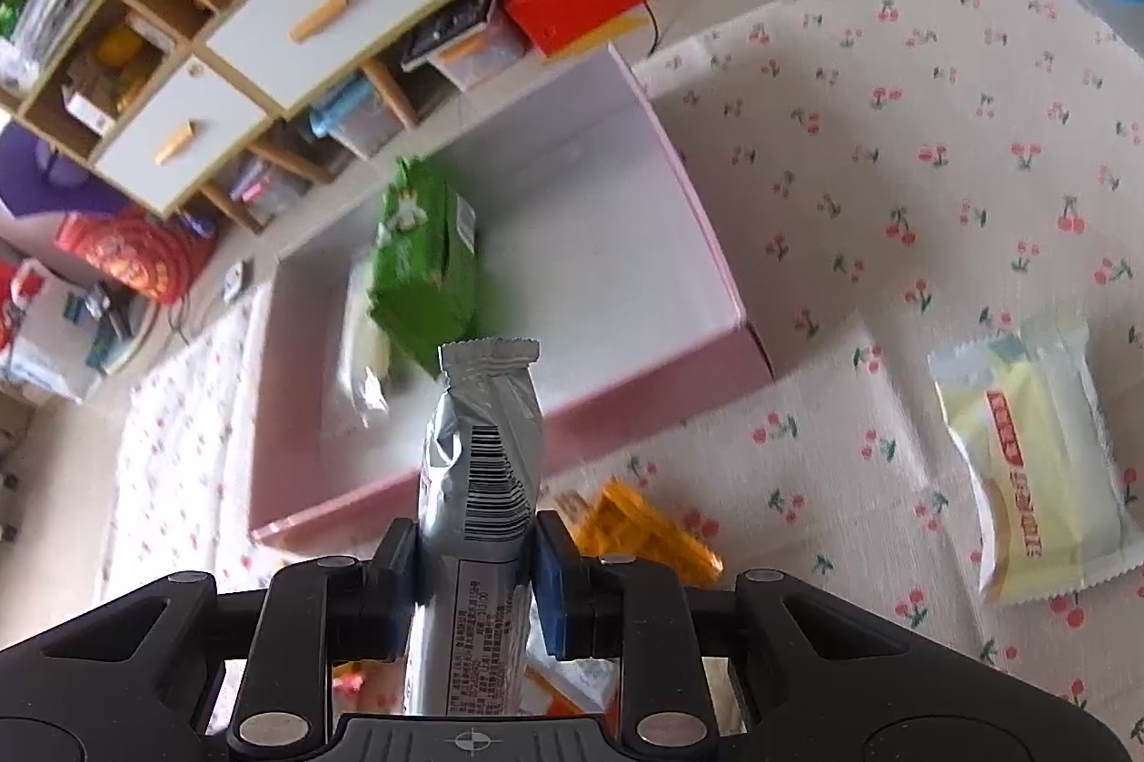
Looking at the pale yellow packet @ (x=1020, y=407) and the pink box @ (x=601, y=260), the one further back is the pink box.
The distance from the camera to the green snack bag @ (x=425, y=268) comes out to 31.7 centimeters.
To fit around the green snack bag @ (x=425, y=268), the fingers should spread 5.4 centimeters.
